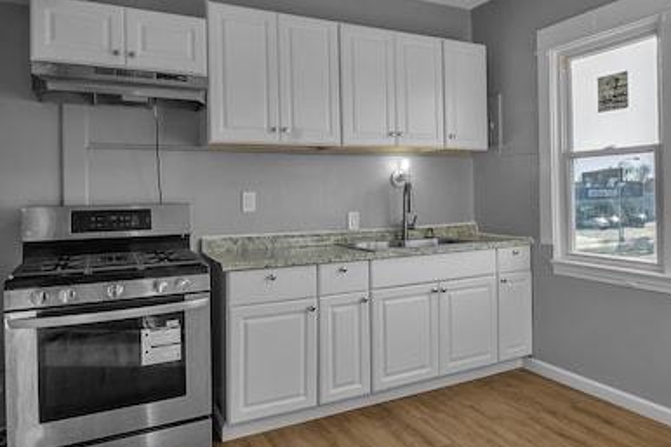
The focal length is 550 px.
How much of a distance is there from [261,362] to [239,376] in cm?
12

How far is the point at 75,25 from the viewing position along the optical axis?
8.78ft

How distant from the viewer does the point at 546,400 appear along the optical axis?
312cm

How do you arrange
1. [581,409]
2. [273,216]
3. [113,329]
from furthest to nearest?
[273,216] > [581,409] > [113,329]

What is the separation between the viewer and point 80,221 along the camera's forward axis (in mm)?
2944

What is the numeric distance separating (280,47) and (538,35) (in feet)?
5.45

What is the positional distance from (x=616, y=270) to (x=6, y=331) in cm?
294

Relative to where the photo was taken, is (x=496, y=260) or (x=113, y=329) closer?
(x=113, y=329)

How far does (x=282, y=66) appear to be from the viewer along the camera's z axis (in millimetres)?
3130

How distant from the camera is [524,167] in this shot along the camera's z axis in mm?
3632

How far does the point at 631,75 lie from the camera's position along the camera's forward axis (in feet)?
9.59

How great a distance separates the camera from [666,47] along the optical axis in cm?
262

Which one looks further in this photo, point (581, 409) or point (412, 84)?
point (412, 84)

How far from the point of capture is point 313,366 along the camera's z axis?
2982mm

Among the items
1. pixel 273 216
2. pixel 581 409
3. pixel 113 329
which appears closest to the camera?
pixel 113 329

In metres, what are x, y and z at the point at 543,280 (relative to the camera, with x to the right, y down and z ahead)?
(1.38, 0.38, 3.52)

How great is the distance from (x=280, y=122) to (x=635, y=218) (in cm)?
208

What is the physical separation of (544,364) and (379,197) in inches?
61.5

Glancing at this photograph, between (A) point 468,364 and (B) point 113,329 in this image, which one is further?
(A) point 468,364

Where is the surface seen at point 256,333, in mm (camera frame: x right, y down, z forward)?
(-382, 545, 2860)

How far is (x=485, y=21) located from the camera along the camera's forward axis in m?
3.94

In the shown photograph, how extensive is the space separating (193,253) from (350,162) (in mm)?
1213

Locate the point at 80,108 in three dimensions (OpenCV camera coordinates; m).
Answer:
(-1.31, -0.61, 3.06)
